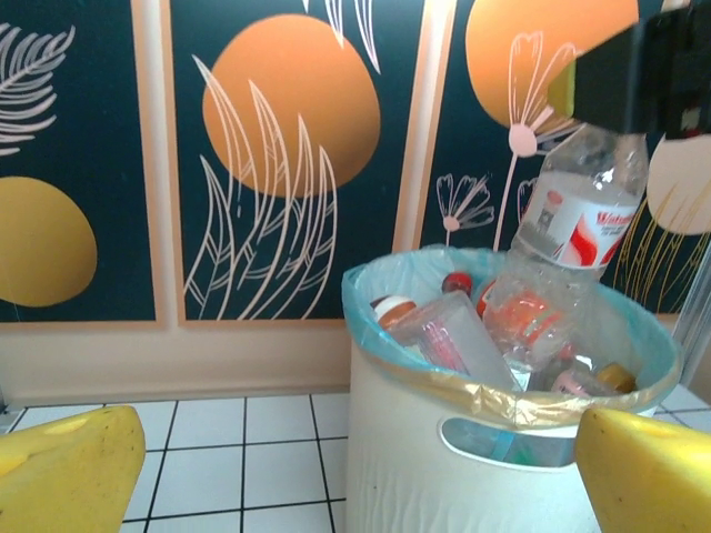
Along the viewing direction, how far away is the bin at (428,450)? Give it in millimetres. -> 298
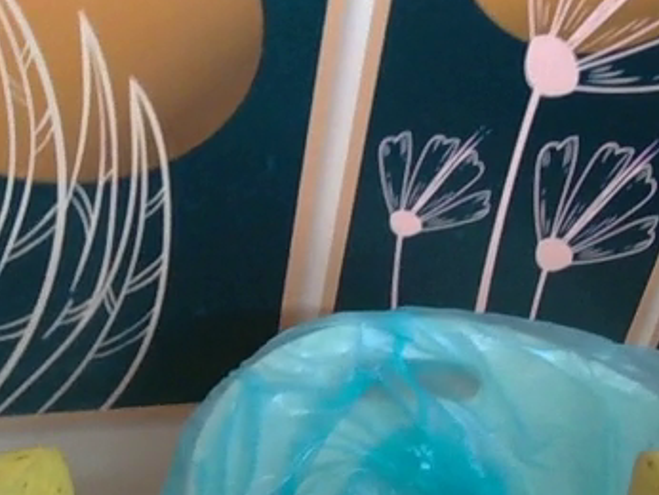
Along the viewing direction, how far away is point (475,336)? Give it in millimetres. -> 430
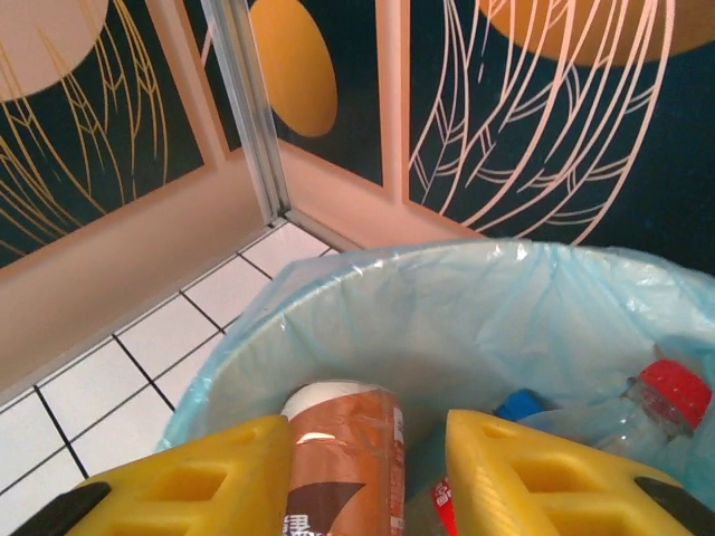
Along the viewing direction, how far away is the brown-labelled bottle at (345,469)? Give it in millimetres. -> 172
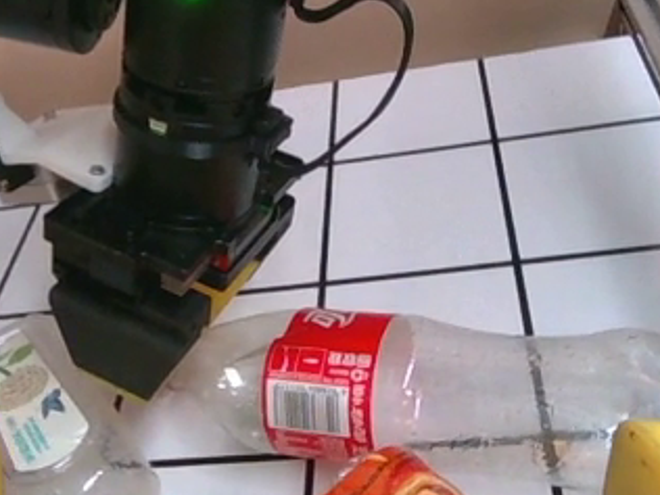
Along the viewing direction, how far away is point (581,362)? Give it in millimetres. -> 325
